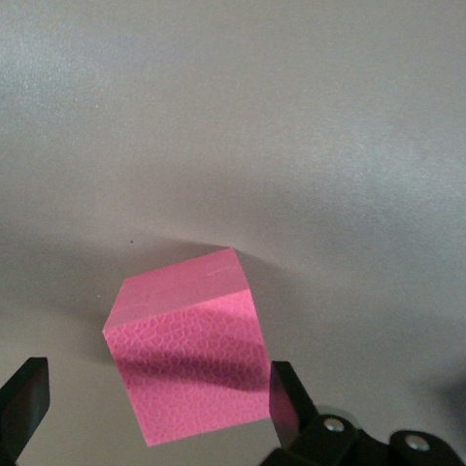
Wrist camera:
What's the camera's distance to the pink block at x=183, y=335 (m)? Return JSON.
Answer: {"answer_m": 0.150}
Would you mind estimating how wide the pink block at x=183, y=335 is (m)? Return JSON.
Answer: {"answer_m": 0.060}
